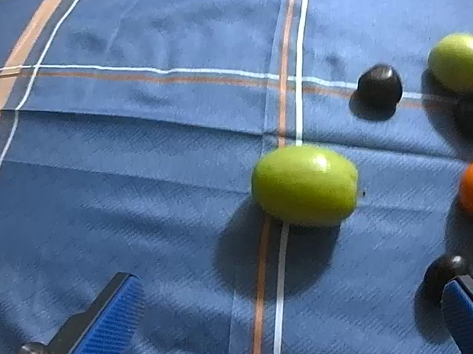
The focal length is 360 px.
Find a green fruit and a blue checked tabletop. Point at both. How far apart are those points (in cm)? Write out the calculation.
Green fruit: at (304, 184), depth ≈ 15.8 cm
Blue checked tabletop: at (107, 108), depth ≈ 20.4 cm
Gap across the image ≈ 13.0 cm
Depth gap = 20.4 - 15.8 = 4.6 cm
Total distance = sqrt(gap across the image^2 + depth gap^2) = sqrt(13.0^2 + 4.6^2) = 13.8 cm
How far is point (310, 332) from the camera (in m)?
0.161
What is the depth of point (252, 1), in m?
0.244
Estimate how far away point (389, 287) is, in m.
0.171
